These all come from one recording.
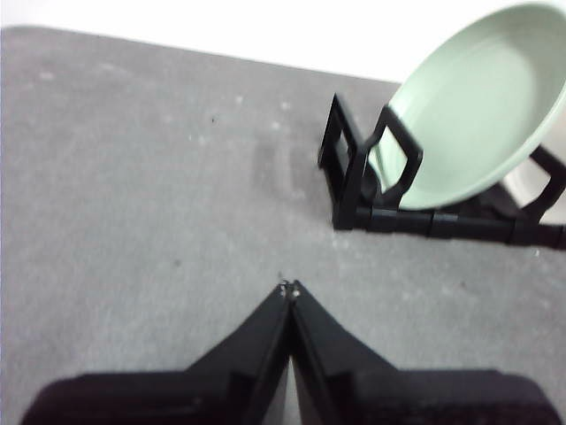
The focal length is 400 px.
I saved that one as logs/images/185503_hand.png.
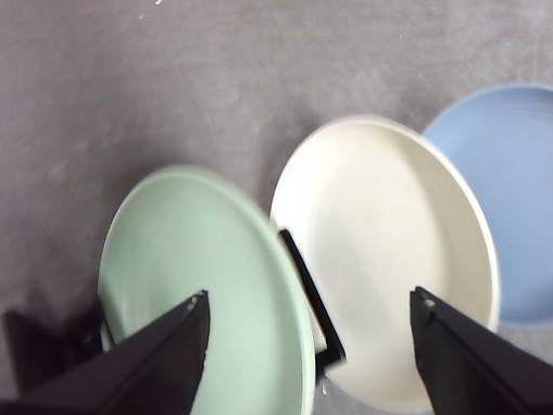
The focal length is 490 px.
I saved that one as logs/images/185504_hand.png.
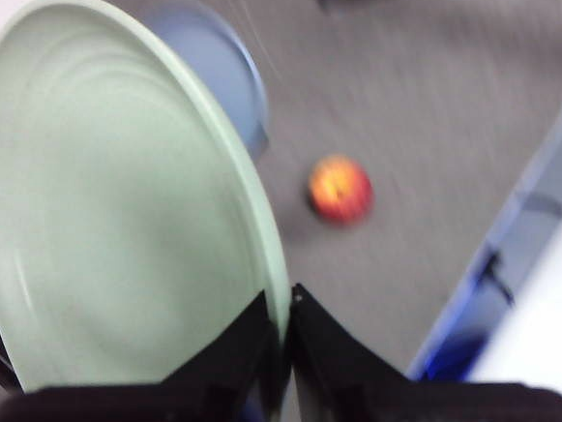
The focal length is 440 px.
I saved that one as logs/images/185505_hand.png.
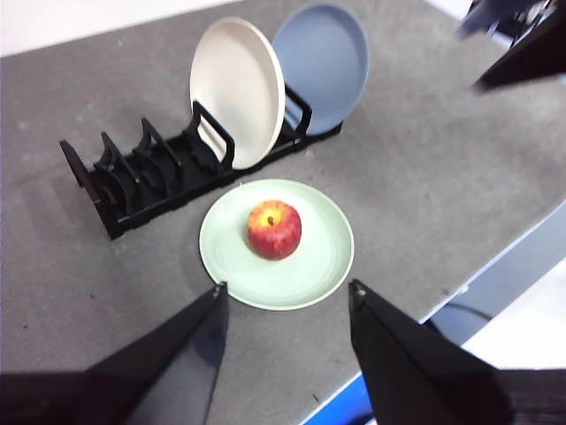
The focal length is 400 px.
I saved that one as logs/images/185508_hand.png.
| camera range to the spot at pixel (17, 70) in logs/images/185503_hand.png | 50 centimetres |
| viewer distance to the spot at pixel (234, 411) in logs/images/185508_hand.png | 42 centimetres |
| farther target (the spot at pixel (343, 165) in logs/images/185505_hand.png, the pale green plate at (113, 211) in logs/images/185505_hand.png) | the spot at pixel (343, 165) in logs/images/185505_hand.png |
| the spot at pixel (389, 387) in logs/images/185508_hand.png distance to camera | 10 centimetres |
